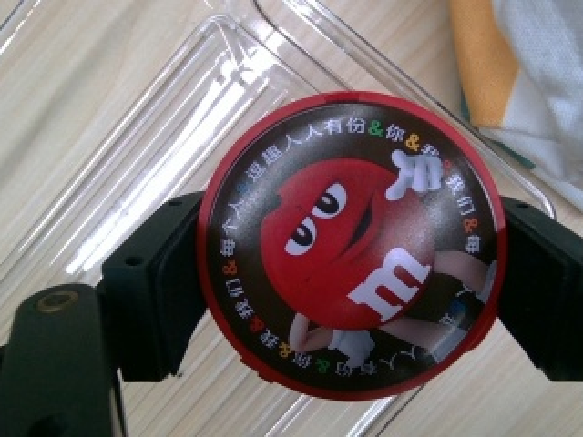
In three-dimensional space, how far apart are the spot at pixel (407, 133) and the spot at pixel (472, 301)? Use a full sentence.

The Euclidean distance from the spot at pixel (407, 133) to the spot at pixel (472, 301) measures 3.7 cm.

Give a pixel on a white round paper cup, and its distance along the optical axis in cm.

I don't see any white round paper cup in this image.

